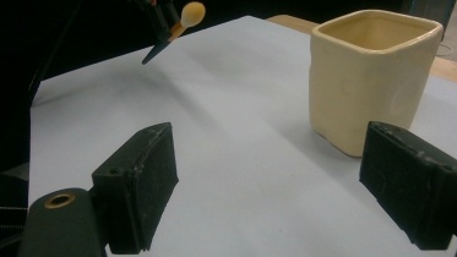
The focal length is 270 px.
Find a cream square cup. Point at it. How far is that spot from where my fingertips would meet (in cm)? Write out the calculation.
Where the fingertips would meet: pixel (270, 167), depth ≈ 11.2 cm
Cream square cup: pixel (387, 66), depth ≈ 19.2 cm
Ahead = object depth - fingertip depth = 19.2 - 11.2 = 8.0 cm
Right of the fingertips ≈ 9.2 cm
Down from the fingertips ≈ -6.7 cm
Total distance = √(ahead² + right² + down²) = √(8.0² + 9.2² + (-6.7)²) = 13.9 cm
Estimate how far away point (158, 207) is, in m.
0.087
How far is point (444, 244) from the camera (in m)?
0.080
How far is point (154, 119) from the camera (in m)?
0.367
